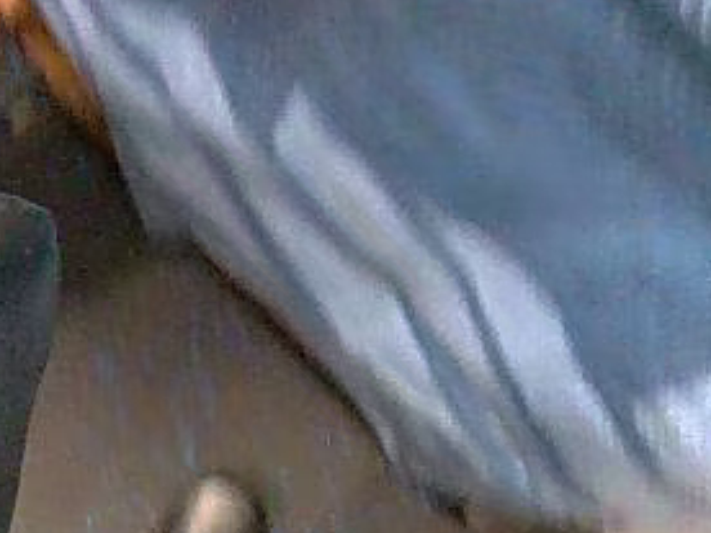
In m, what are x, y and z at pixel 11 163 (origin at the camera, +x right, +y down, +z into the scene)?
(-0.226, -0.068, 0.665)

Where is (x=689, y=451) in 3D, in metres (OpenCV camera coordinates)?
(0.095, 0.053, 0.308)

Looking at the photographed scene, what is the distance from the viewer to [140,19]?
1.152 feet

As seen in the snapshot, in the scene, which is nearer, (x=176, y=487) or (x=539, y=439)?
(x=539, y=439)

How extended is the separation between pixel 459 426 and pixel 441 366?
0.136ft

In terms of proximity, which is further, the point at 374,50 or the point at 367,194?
the point at 367,194

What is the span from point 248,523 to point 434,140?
0.427 metres

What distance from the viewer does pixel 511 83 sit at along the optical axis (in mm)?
240

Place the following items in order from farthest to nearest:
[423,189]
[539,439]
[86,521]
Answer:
[86,521] → [539,439] → [423,189]

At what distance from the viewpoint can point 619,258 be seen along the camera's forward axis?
0.264 meters

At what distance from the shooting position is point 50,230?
96mm

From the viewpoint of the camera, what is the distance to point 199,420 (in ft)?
2.188

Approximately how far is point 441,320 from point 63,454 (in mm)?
375

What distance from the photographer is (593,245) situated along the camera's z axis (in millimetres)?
268

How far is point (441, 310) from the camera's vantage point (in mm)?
363

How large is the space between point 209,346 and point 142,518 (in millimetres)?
119

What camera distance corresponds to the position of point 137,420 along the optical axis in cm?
66.3

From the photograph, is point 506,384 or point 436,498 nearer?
point 506,384

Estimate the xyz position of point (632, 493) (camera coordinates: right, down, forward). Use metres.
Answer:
(0.092, 0.076, 0.357)

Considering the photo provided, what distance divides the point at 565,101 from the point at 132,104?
0.217 meters

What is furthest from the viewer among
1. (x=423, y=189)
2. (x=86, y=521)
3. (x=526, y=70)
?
(x=86, y=521)

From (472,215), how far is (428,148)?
0.025m

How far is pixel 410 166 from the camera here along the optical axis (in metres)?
0.299
